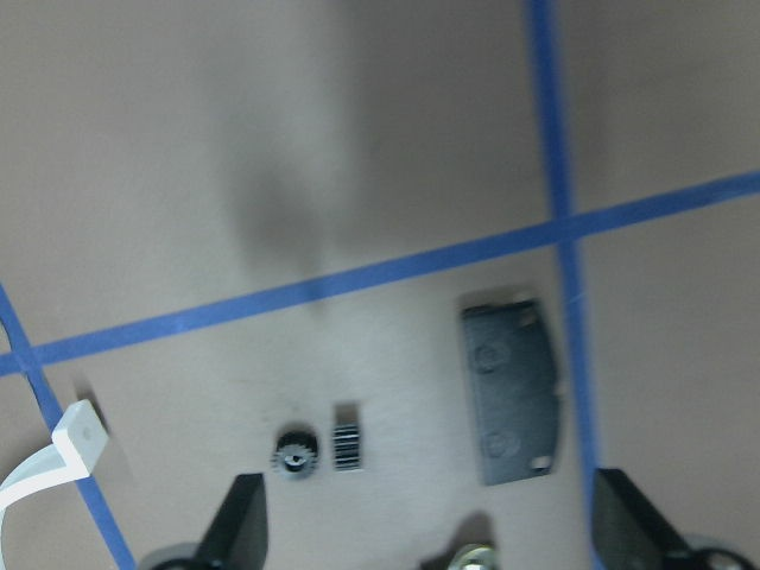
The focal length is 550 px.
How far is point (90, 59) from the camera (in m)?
0.207
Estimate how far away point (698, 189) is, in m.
0.230
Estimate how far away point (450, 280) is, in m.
0.239
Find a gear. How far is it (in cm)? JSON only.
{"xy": [297, 454], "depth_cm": 25.4}
